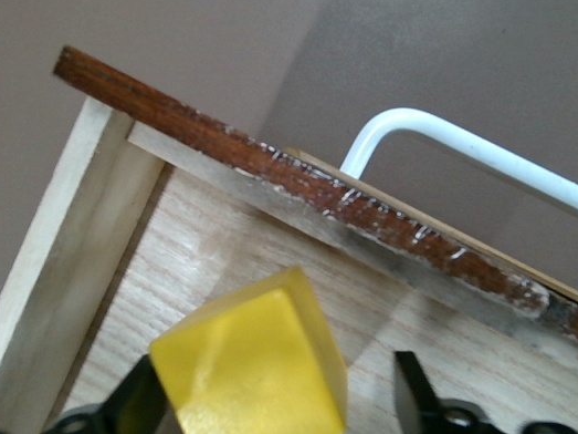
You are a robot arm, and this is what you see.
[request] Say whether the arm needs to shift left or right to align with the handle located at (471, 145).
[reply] right
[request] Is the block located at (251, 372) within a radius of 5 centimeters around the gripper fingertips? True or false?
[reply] True
